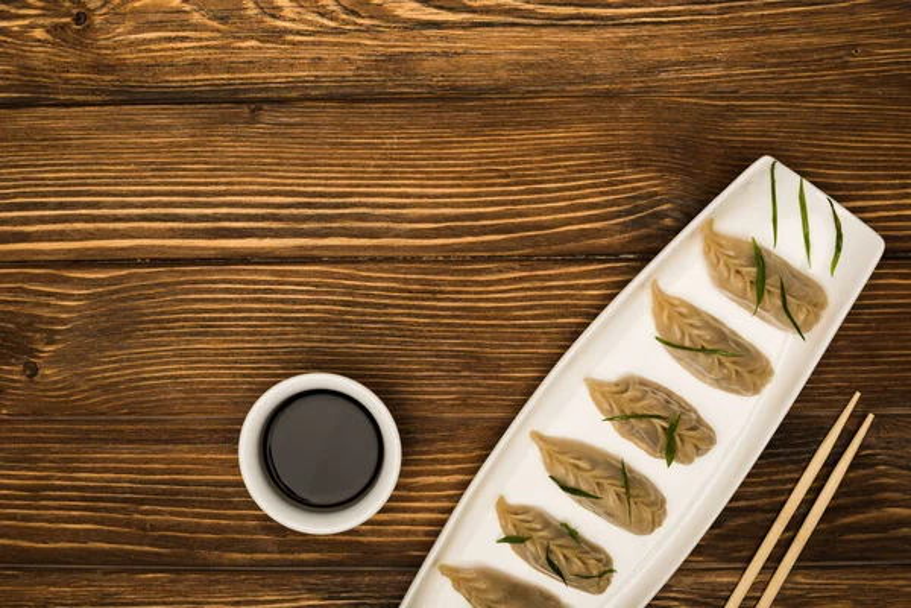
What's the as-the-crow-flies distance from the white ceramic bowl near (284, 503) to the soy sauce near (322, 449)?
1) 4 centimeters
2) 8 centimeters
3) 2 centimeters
1
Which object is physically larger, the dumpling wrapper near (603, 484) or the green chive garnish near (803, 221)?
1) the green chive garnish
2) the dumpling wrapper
2
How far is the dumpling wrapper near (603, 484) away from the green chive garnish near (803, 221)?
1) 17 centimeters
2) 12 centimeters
1
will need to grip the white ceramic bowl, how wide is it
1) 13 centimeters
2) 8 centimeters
2
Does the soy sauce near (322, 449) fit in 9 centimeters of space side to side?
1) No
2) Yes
2
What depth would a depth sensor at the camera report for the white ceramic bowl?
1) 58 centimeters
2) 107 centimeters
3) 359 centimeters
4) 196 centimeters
1
